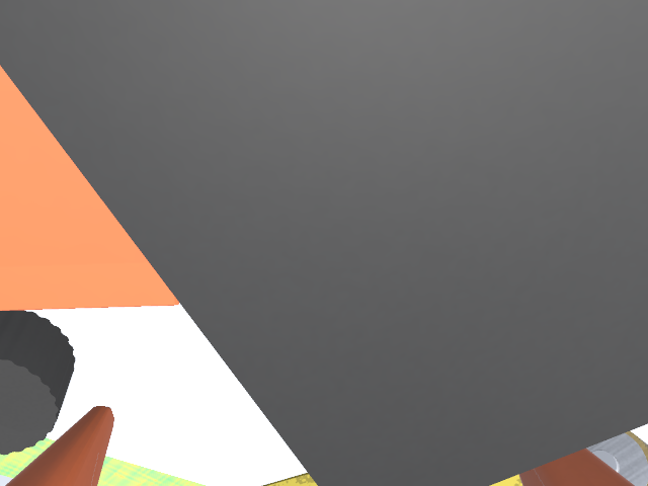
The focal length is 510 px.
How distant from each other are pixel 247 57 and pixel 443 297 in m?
0.018

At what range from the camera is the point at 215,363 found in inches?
4.98

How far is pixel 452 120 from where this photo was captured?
0.084 feet

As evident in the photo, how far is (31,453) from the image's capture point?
0.132 metres

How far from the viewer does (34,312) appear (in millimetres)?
110

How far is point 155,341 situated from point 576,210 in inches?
4.26

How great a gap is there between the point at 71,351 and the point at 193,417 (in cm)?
3.7

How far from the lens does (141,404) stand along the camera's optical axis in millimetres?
129

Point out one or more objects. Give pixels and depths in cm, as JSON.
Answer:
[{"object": "block", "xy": [0, 185], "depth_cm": 6.6}]

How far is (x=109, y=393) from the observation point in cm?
12.5

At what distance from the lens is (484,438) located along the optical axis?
0.039 meters

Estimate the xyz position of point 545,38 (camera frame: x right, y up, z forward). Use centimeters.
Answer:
(1.0, 0.9, 2.4)

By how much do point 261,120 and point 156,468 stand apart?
14.4cm

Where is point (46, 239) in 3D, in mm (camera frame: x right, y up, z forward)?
(-40, 1, 71)

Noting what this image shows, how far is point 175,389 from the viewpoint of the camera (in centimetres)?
12.8
